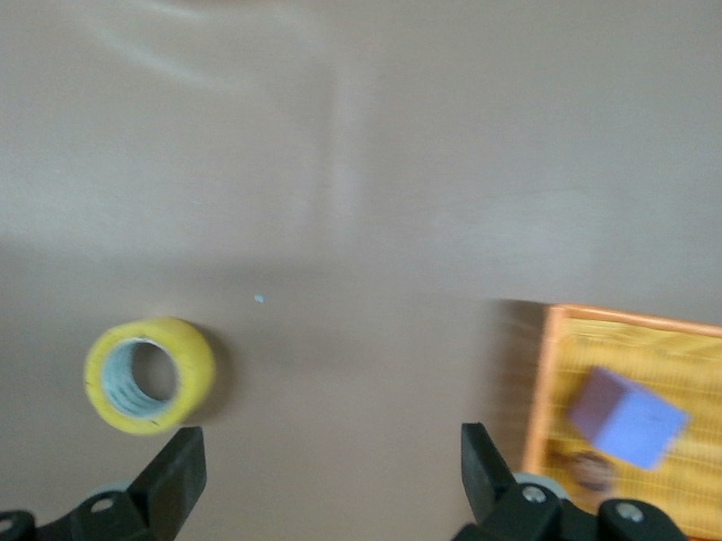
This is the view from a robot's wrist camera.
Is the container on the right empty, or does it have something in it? It has something in it
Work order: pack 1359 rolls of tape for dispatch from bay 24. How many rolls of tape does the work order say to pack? 1359 rolls
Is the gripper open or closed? Open
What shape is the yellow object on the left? A ring
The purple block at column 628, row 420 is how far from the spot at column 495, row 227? Approximately 0.214 m.
